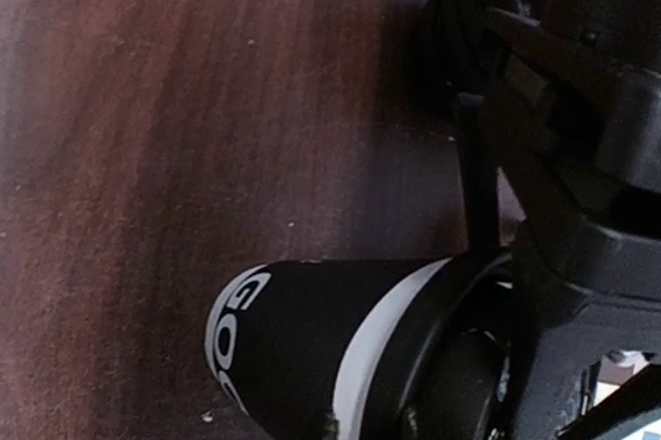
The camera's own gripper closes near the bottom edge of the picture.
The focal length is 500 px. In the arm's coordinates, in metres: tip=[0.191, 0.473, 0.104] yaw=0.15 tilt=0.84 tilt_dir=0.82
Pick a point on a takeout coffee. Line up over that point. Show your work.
Takeout coffee: at (309, 364)
Where the gripper would land: (361, 425)
Gap right in the picture ~ 0.005 m (measured parallel to the ground, though from here the point appears left of the landing spot)
Gap up in the picture ~ 0.006 m
Picture right, in the arm's axes = (cos(yaw), sin(yaw)) = (cos(0.15), sin(0.15)) = (0.989, 0.149)
Picture up, in the arm's axes = (-sin(yaw), cos(yaw)) = (-0.149, 0.989)
Move = gap right * picture right + gap up * picture up = 0.005 * (0.989, 0.149) + 0.006 * (-0.149, 0.989) = (0.004, 0.007) m
New position = tip + move = (0.191, 0.473) + (0.004, 0.007) = (0.195, 0.480) m
Distance to move = sqrt(0.004**2 + 0.007**2) = 0.008 m
Lined up to begin with (within 0.02 m)? 0.008 < 0.02, so yes
